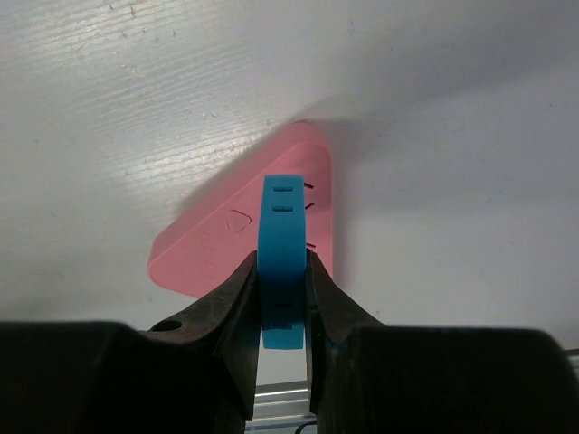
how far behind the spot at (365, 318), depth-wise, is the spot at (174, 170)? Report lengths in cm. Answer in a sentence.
The depth of the spot at (174, 170) exceeds that of the spot at (365, 318) by 15.5 centimeters.
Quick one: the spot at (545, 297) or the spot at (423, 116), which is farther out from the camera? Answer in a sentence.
When the spot at (423, 116) and the spot at (545, 297) are compared by camera distance, the farther is the spot at (545, 297).
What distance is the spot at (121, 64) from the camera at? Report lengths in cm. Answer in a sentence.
The picture puts the spot at (121, 64) at a depth of 19.9 centimeters.
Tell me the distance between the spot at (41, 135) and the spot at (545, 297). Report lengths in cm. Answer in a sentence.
The estimated distance from the spot at (545, 297) to the spot at (41, 135) is 38.5 centimeters.
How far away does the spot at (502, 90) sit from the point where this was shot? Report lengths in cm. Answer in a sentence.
The spot at (502, 90) lies at roughly 19.7 centimeters from the camera.
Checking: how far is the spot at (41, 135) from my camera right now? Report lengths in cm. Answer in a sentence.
The camera is separated from the spot at (41, 135) by 22.5 centimeters.
